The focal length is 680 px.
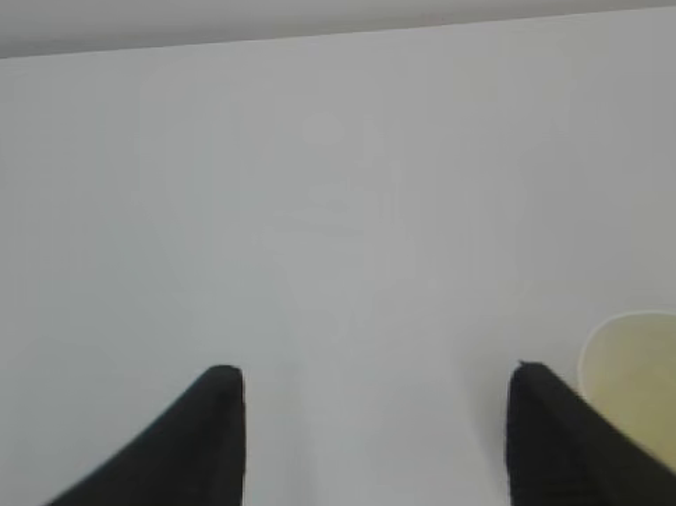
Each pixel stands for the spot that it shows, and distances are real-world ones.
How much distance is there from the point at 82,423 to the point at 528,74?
1.271 ft

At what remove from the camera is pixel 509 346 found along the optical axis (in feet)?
1.13

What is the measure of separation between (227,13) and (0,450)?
36.0cm

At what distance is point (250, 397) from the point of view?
32.5 centimetres

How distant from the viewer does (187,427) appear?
3.74 inches

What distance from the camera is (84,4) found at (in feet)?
1.67

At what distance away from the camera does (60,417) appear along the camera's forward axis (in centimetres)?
31.9

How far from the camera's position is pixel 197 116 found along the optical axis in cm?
47.4

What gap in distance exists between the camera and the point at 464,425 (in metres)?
0.32

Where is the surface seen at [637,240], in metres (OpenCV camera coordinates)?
(0.175, -0.007, 0.395)

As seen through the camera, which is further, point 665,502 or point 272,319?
point 272,319

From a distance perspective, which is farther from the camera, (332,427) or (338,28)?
(338,28)

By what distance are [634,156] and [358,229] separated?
0.20 meters

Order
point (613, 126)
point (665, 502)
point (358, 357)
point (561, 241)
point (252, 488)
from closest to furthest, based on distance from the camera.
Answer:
point (665, 502) → point (252, 488) → point (358, 357) → point (561, 241) → point (613, 126)

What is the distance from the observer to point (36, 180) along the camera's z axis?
0.43 metres

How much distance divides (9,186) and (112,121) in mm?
80

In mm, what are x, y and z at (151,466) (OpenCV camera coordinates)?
(-23, 26, 86)

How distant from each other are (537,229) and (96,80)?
327 mm

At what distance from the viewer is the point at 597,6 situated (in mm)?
593

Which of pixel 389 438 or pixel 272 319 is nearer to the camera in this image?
pixel 389 438

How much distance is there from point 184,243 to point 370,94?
0.18 m

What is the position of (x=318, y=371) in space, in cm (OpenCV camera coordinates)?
(-0.9, 5.7, 33.5)

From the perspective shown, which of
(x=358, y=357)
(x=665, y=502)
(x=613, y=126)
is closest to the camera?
(x=665, y=502)
